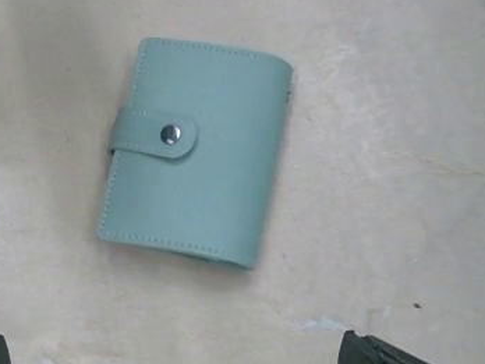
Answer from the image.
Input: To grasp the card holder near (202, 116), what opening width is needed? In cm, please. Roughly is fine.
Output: A grasp on the card holder near (202, 116) requires a jaw opening of about 8 cm.
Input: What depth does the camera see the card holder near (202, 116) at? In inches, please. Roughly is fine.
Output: The range from the camera to the card holder near (202, 116) is 11 in.
